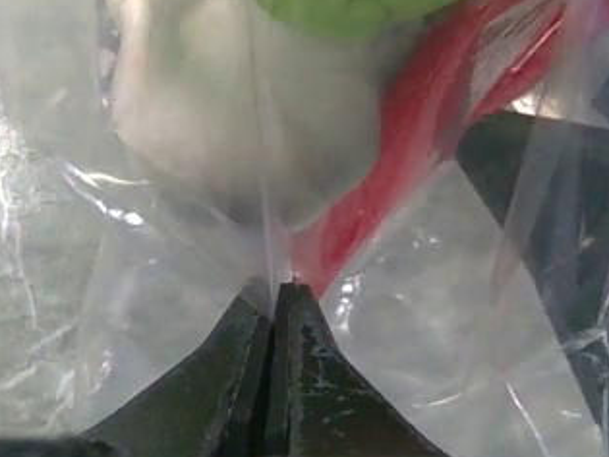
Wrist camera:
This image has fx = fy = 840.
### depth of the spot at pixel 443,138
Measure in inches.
7.4 in

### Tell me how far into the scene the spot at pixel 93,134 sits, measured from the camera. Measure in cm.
18.9 cm

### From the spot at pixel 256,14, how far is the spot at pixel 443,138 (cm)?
5.2 cm

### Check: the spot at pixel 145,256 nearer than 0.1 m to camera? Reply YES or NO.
NO

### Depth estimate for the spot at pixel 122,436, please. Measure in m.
0.081 m

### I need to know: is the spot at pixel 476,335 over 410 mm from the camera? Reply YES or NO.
NO

